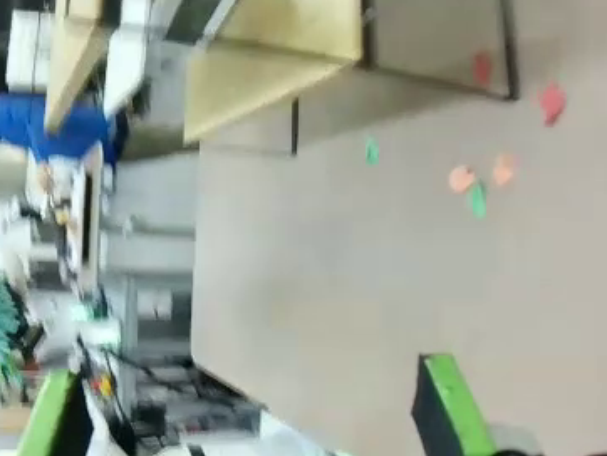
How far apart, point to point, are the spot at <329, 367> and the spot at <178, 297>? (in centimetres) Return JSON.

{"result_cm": 194.0}

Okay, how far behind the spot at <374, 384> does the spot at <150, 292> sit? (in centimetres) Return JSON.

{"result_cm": 189.8}

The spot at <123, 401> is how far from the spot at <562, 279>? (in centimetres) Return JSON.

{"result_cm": 208.1}

